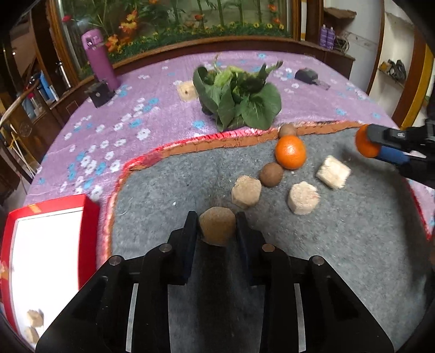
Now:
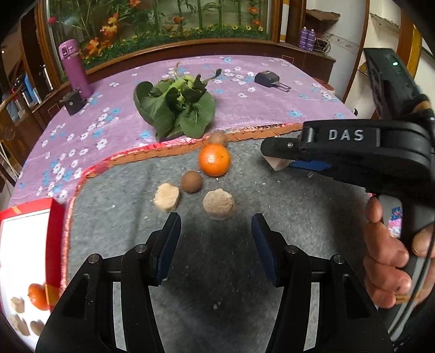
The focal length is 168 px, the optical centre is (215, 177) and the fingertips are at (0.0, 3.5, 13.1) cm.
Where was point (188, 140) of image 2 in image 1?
[254, 132]
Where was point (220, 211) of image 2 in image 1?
[308, 205]
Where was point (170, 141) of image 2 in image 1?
[235, 132]
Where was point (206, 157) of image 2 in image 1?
[286, 148]
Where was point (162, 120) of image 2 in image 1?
[227, 108]
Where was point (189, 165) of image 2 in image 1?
[261, 157]
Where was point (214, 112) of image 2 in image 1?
[280, 103]
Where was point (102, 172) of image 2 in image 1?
[153, 163]
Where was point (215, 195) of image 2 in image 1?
[301, 188]
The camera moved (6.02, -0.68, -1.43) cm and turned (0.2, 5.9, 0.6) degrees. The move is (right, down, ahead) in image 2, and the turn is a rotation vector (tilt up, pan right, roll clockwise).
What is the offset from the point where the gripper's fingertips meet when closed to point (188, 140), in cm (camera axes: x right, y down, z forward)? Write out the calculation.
Match in image 1: (254, 132)
Lens distortion: small
With the camera's turn undone = (254, 132) rotated by (-0.2, -5.9, -0.6) degrees = (236, 133)
Parallax in x = 236 - 188 = 48 px
Pixels from centre = 236 - 215 = 21 px
Depth = (focal length * move right - pixels from centre * move ahead) / parallax = (168 * 6.02 - 21 * (-1.43)) / 48 = (1011.36 - (-30.03)) / 48 = 1041.39 / 48 = 21.7 cm
Right of the camera ~ -3.6 cm
Down from the camera ~ -4.9 cm
From the fingertips = (right, down, depth) - fingertips = (-3.6, -4.9, 21.7) - (0.0, 3.5, 13.1) = (-3.6, -8.4, 8.6) cm
Would the fingertips close on that exact spot? no
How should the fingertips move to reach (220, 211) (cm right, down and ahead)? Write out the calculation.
Match in image 1: (308, 205)
Lens distortion: too large to triangulate
Estimated depth ~ 14.1 cm
Right of the camera = (x - centre x) * depth / focal length = (220 - 215) * 14.1 / 168 = 0.4 cm
Down from the camera = (y - centre y) * depth / focal length = (211 - 177) * 14.1 / 168 = 2.9 cm
From the fingertips = (right, down, depth) - fingertips = (0.4, 2.9, 14.1) - (0.0, 3.5, 13.1) = (0.4, -0.6, 1.0) cm
Would the fingertips close on that exact spot? maybe
